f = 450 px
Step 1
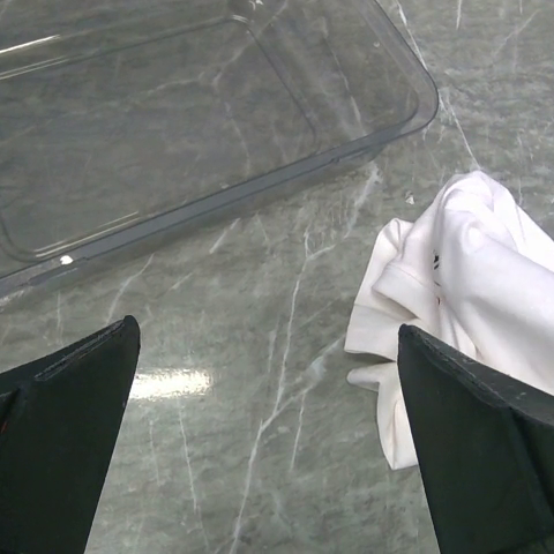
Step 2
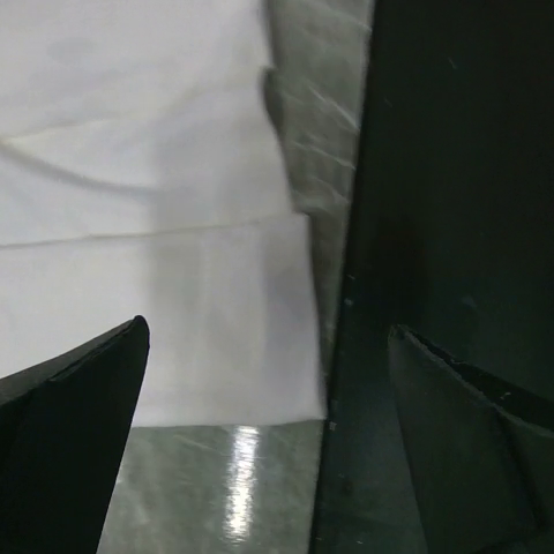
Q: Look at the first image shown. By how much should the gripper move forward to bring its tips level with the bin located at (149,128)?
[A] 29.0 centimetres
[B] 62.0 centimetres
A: A
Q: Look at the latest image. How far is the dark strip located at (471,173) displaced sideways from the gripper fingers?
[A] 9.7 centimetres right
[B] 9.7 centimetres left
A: A
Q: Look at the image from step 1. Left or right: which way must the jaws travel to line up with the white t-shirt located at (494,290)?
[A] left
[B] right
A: B
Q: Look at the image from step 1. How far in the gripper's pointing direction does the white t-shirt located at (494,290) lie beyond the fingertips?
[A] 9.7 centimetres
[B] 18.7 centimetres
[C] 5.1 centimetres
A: A
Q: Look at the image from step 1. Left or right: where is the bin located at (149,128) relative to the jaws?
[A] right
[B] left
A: B
